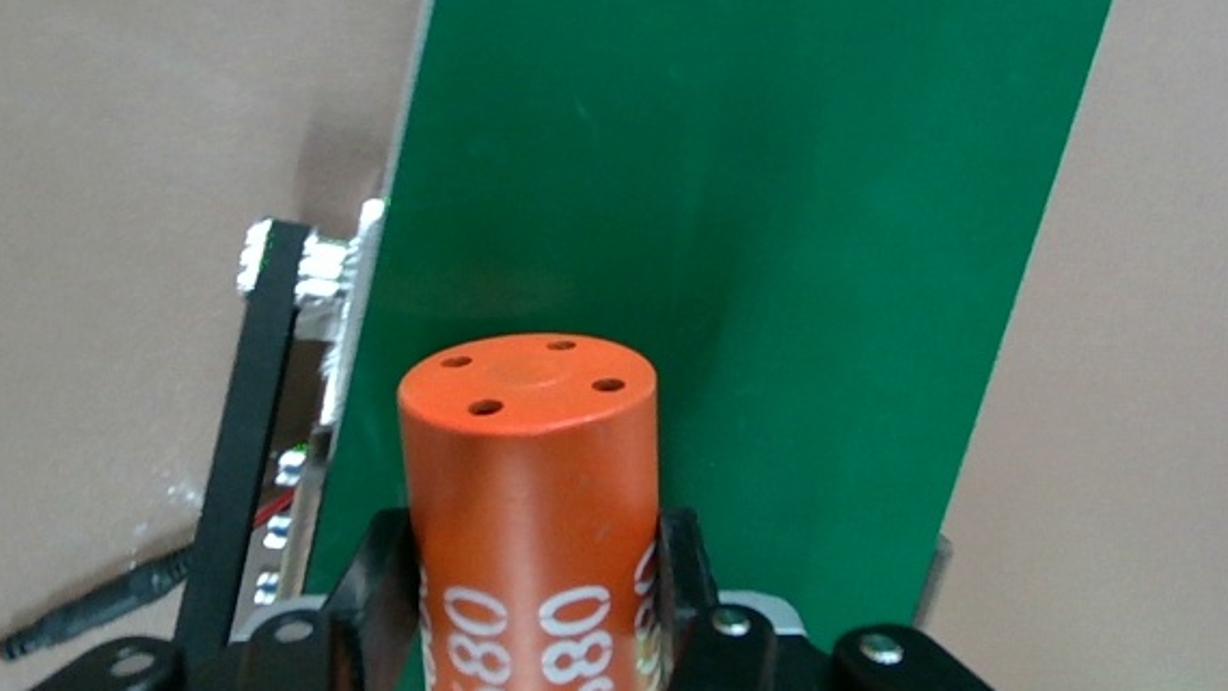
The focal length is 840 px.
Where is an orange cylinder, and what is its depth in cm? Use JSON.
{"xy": [527, 428], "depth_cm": 12.1}
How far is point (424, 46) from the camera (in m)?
0.16
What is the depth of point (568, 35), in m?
0.16
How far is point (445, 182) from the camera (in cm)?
16.5
